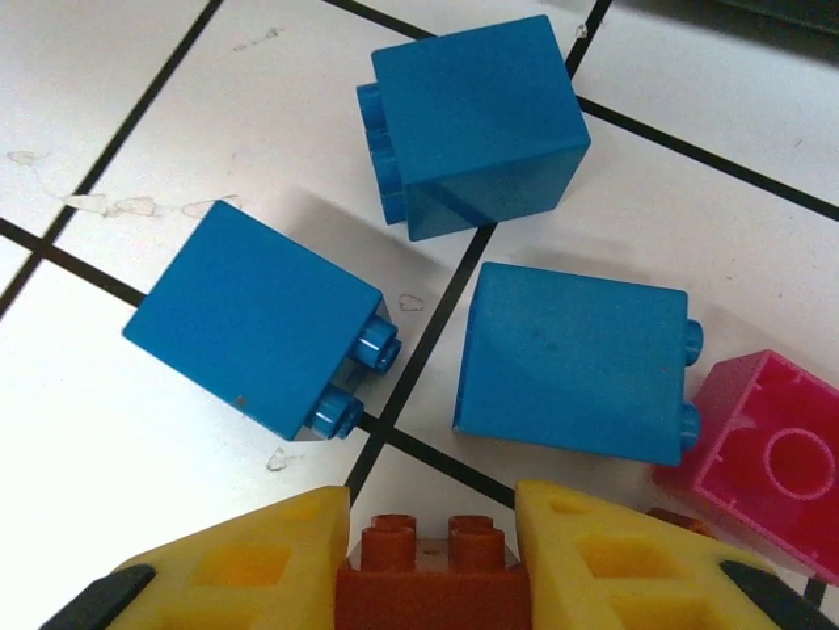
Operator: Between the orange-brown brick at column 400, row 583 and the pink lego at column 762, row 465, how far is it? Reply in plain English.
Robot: ~7.1 centimetres
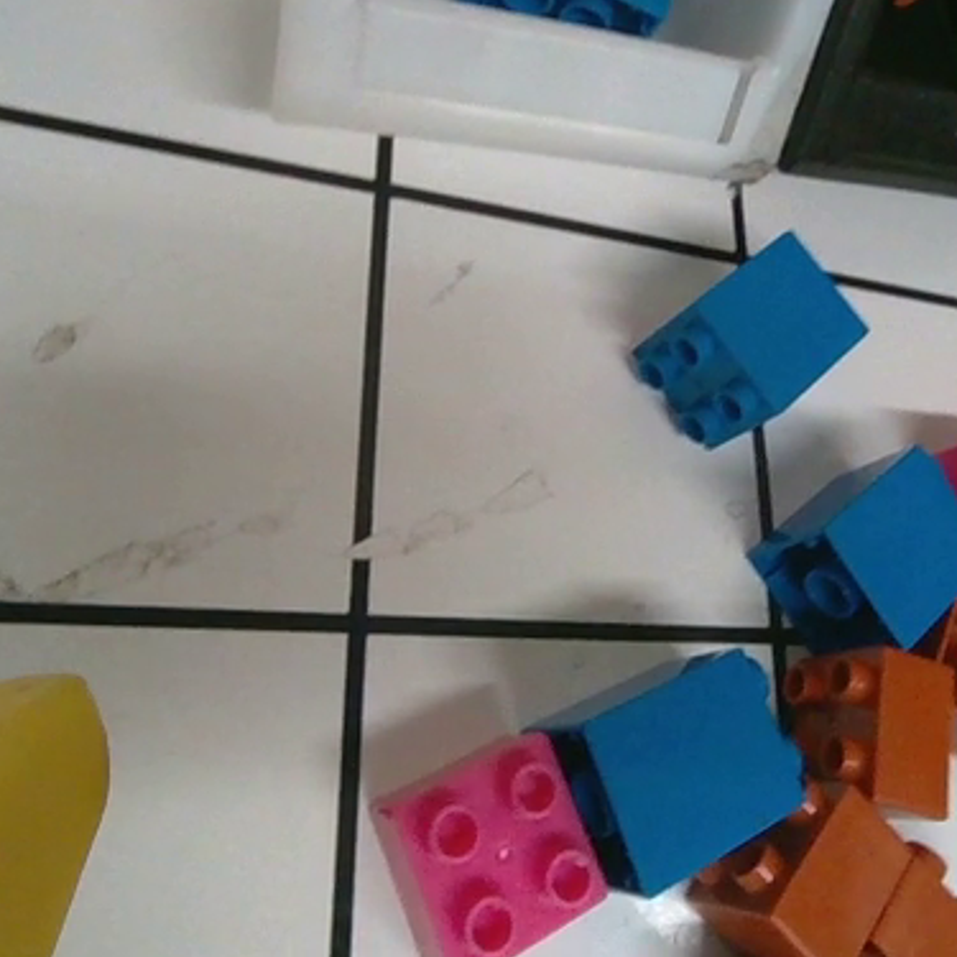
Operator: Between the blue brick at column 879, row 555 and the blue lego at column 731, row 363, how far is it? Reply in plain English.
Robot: ~5.3 centimetres
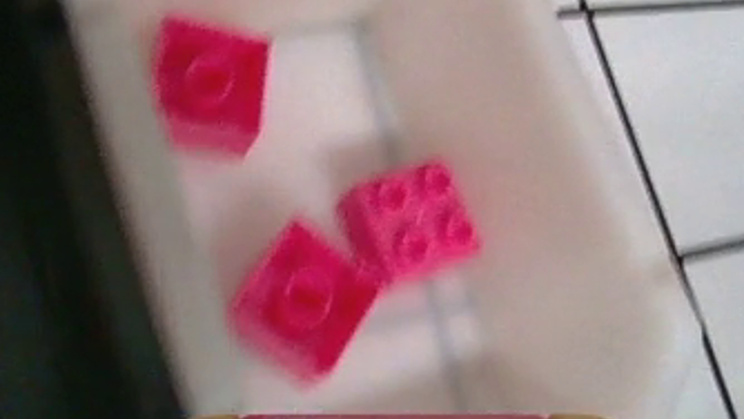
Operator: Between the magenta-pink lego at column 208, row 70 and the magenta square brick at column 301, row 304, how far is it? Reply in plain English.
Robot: ~7.0 centimetres
